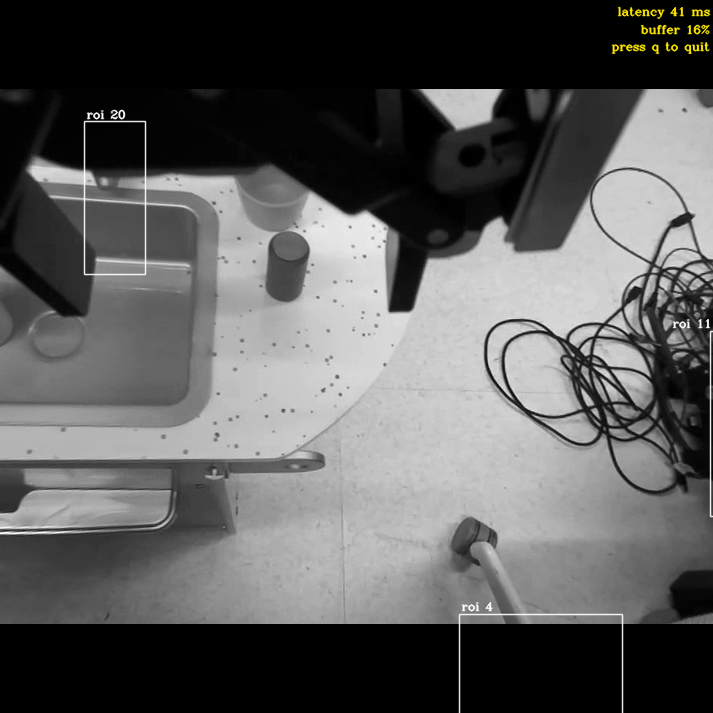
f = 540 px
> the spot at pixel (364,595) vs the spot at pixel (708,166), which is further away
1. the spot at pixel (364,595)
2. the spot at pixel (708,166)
2.
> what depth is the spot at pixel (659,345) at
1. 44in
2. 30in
1.
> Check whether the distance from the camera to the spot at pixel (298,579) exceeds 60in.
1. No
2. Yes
1.
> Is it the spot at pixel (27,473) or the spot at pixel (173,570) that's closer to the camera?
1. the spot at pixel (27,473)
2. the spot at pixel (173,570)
1.
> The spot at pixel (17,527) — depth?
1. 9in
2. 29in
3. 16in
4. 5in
3.
